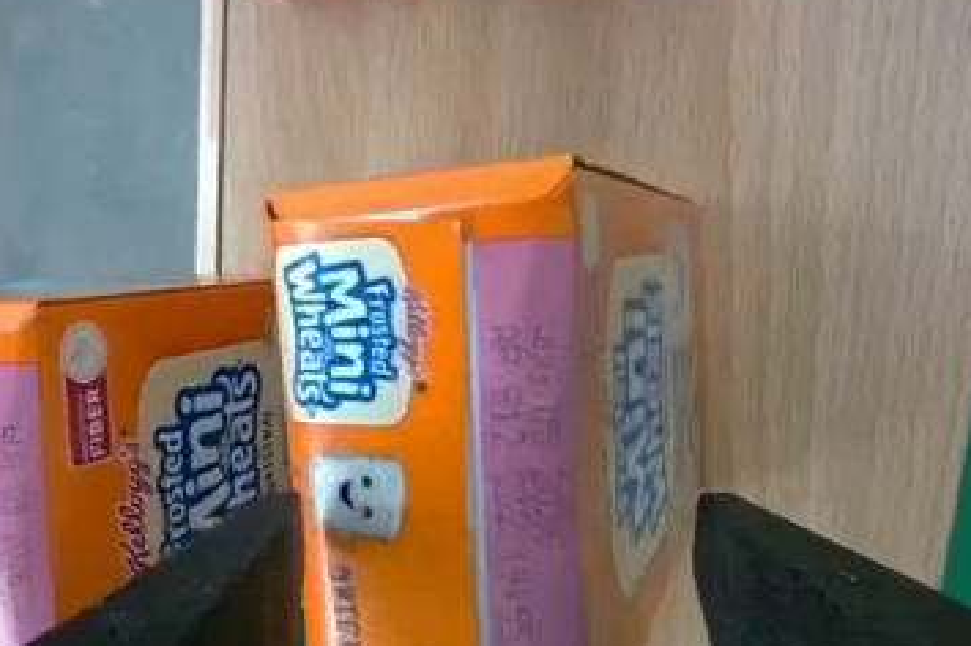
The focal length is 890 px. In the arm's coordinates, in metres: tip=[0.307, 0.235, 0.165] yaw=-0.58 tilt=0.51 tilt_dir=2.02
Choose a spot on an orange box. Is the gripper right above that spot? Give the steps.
Orange box: at (482, 286)
Going straight down, the gripper lands at: (503, 529)
Error right in the image: about 0.001 m
Error up in the image: about 0.029 m
Image right, in the arm's axes = (cos(yaw), sin(yaw)) = (cos(-0.58), sin(-0.58)) = (0.836, -0.548)
Image up, in the arm's axes = (-sin(yaw), cos(yaw)) = (0.548, 0.836)
Move = error right * image right + error up * image up = 0.001 * (0.836, -0.548) + 0.029 * (0.548, 0.836) = (0.017, 0.024) m
Target = tip + move = (0.307, 0.235) + (0.017, 0.024) = (0.324, 0.259) m
Length of the move = sqrt(0.017^2 + 0.024^2) = 0.029 m
Lined up (within 0.02 m)? 0.029 >= 0.02, so no
